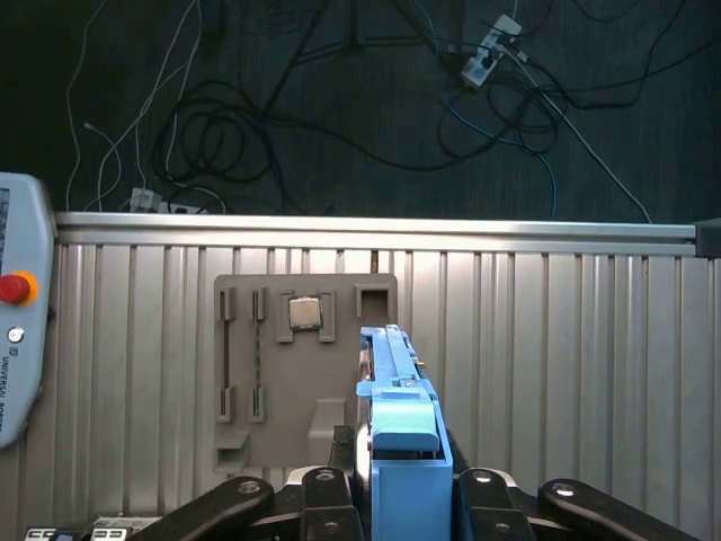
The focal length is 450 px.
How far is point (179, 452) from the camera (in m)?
0.506
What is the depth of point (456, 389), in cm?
51.4
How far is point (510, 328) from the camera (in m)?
0.517
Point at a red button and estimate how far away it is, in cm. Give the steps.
Location: (14, 286)
Opposite edges: (15, 275), (15, 303)
Apparent span = 303 - 275 = 28 px
True span ~ 2.9 cm
Depth = focal length * true span / apparent span = 450 * 2.9 / 28 = 46.6 cm
